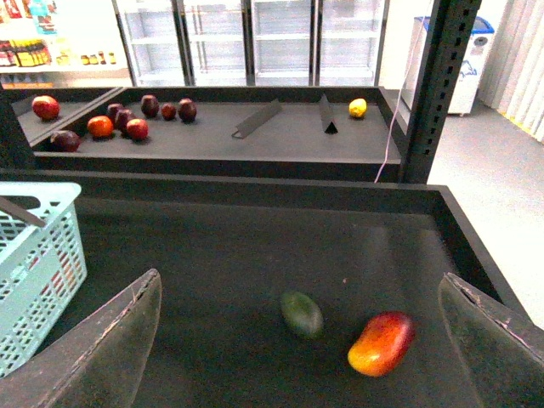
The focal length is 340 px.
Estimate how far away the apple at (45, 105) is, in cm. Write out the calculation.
Real size ≈ 10.7 cm
Endpoints: (45, 95), (45, 120)
Size in the image = 120 - 95 = 25 px
Depth = focal length × real size / size in the image = 340 × 10.7 / 25 = 145.5 cm
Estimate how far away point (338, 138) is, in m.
1.17
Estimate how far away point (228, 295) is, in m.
0.61
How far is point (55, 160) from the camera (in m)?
0.99
